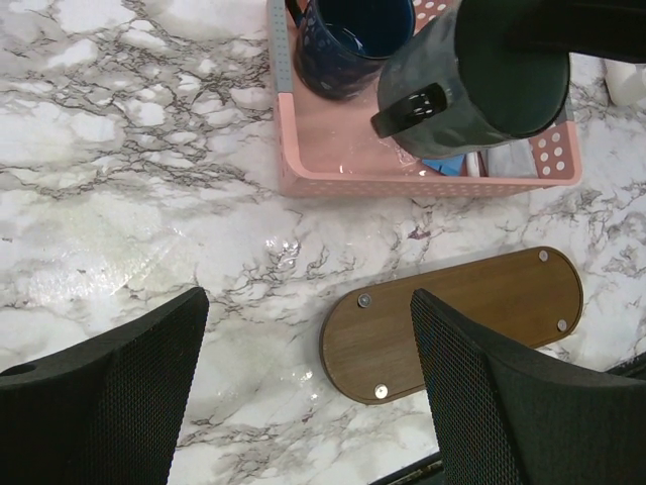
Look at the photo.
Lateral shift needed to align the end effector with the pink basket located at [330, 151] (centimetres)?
right by 1.1 centimetres
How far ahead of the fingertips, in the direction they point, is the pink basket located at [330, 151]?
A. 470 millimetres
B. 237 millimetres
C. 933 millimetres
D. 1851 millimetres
B.
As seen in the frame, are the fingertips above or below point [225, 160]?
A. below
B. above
A.
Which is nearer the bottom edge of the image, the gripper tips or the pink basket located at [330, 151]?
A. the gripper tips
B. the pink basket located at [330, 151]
A.
